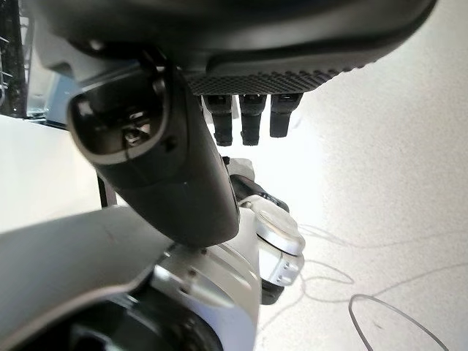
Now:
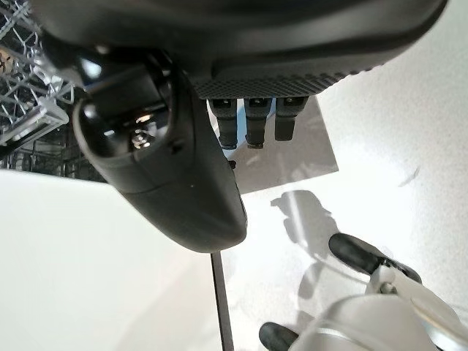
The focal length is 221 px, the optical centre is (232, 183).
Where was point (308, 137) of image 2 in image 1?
hidden
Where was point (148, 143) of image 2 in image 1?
moved
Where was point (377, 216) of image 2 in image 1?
[266, 163]
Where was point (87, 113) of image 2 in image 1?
on the gripper
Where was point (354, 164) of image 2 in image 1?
hidden
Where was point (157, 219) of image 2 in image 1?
on the gripper
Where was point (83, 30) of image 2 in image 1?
on the gripper
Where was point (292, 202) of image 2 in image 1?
hidden
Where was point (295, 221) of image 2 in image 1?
hidden
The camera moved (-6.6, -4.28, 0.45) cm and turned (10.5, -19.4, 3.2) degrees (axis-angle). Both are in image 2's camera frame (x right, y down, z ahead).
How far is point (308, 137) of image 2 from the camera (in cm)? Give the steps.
Same point in image 1: hidden, so can't triangulate
Depth ≈ 67.1 cm
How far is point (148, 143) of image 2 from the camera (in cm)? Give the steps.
Same point in image 1: it moved, so can't triangulate
Depth ≈ 5.3 cm
